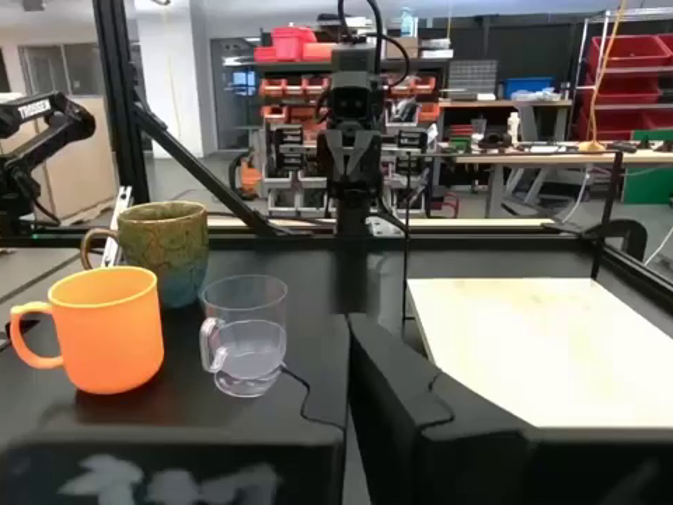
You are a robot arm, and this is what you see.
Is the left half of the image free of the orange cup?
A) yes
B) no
B
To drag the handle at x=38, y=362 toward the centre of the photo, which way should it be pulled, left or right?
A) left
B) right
B
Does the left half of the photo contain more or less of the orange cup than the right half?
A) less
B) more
B
